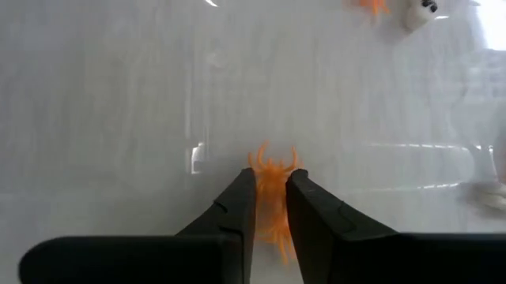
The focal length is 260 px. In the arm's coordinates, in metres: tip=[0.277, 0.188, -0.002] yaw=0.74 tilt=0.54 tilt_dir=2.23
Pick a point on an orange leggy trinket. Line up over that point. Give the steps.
Orange leggy trinket: pixel (273, 166)
Where the gripper would land: (275, 184)
Offset right in the picture ≈ 0.000 m
Offset up in the picture ≈ 0.007 m
Picture right, in the arm's axes = (cos(yaw), sin(yaw)) = (cos(0.74), sin(0.74)) = (0.738, 0.674)
Picture up, in the arm's axes = (-sin(yaw), cos(yaw)) = (-0.674, 0.738)
Move = offset right × picture right + offset up × picture up = 0.000 × (0.738, 0.674) + 0.007 × (-0.674, 0.738) = (-0.005, 0.005) m
Target = tip + move = (0.277, 0.188) + (-0.005, 0.005) = (0.272, 0.193) m
Length of the move = √((-0.005)² + 0.005²) = 0.007 m
Already lined up (within 0.02 m)? 0.007 < 0.02, so yes
